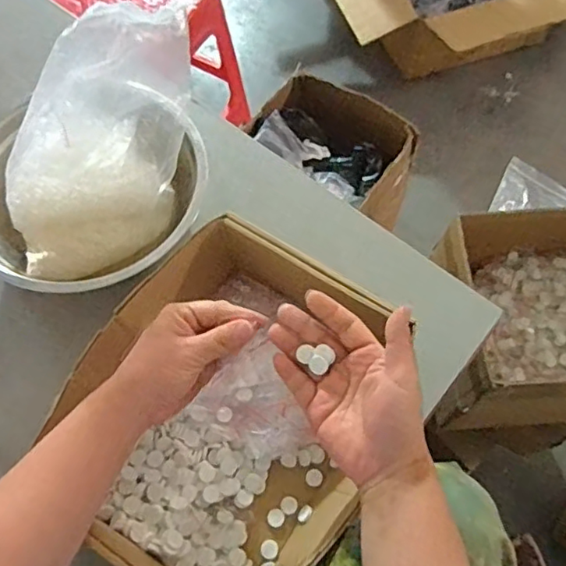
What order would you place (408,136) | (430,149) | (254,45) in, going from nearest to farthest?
(408,136) < (430,149) < (254,45)

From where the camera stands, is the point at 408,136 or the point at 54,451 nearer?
the point at 54,451

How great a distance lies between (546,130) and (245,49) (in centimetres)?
103.9

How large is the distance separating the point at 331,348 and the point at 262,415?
0.427ft

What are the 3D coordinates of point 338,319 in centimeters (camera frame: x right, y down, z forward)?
(4.3, 2.8, 44.2)

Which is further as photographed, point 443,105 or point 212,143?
point 443,105

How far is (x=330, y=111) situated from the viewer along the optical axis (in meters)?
1.212

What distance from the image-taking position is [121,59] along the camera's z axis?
55.5 cm

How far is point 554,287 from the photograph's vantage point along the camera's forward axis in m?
0.865

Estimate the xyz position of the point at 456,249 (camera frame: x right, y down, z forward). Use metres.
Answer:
(0.223, -0.042, 0.737)

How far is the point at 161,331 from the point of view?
45.6cm

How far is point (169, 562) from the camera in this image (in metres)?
0.475

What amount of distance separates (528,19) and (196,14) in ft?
3.278

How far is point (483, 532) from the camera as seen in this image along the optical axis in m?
0.413

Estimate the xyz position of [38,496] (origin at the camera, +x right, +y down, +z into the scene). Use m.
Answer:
(-0.163, 0.142, 0.387)

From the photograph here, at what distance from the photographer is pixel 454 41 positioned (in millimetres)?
1632

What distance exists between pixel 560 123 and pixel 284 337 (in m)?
1.760

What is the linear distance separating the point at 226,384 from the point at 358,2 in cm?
162.0

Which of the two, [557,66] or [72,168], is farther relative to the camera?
[557,66]

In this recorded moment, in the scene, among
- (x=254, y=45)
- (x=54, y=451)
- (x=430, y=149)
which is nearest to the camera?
(x=54, y=451)

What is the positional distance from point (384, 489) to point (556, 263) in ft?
2.080

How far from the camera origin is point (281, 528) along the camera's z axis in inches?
20.20

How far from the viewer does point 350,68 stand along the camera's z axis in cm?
201.8
